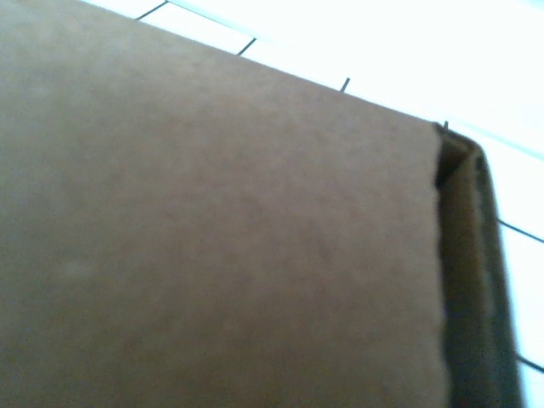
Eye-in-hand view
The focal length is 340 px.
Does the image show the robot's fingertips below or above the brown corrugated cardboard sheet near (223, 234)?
Below
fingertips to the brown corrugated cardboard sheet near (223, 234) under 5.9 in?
Yes
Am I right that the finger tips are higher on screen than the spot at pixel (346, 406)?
Yes
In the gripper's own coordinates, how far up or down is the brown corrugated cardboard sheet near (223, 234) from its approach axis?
1.1 in down
